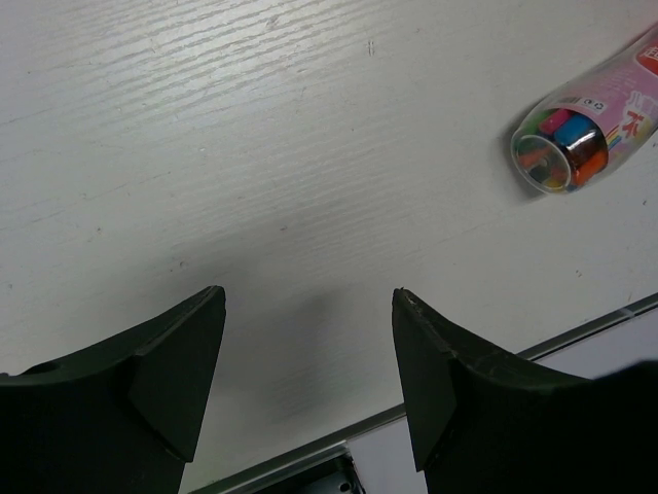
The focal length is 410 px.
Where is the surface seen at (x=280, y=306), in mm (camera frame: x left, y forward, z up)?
(23, 222, -30)

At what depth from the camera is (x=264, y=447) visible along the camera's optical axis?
0.24 metres

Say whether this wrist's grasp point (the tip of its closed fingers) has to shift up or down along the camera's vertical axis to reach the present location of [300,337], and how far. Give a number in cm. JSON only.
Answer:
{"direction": "down", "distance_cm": 3.2}

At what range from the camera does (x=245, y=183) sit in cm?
20.1

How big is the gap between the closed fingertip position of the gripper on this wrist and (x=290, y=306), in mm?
76

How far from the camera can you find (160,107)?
7.30 inches

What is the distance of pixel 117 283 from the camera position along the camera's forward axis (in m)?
0.20

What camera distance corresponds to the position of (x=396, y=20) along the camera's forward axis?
0.643 feet

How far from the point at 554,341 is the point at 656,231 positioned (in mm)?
97

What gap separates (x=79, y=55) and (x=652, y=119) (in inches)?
10.39

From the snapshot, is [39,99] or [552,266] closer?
[39,99]

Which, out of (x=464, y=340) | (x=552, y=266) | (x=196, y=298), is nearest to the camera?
(x=464, y=340)

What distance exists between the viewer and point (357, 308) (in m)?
0.23

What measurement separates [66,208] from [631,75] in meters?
0.28

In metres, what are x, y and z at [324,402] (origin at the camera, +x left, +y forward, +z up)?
(-0.002, 0.244, -0.092)

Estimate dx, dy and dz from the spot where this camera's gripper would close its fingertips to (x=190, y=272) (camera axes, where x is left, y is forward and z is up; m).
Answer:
(0.062, 0.058, 0.006)

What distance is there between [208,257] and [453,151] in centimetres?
14.3

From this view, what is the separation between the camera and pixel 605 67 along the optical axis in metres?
0.20

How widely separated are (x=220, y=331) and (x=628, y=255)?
0.26 m

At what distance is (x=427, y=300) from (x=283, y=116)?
13.2 cm

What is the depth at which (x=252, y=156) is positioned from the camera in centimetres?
19.9

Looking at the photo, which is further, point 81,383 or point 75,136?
point 75,136

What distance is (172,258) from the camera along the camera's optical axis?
0.20 metres

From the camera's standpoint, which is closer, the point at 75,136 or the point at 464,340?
the point at 464,340

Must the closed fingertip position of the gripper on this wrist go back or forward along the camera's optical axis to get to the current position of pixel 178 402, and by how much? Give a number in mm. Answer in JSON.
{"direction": "back", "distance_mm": 45}

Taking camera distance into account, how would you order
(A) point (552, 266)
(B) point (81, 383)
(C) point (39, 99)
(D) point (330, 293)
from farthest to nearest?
1. (A) point (552, 266)
2. (D) point (330, 293)
3. (C) point (39, 99)
4. (B) point (81, 383)

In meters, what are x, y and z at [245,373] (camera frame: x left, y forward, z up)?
(0.043, 0.228, -0.069)
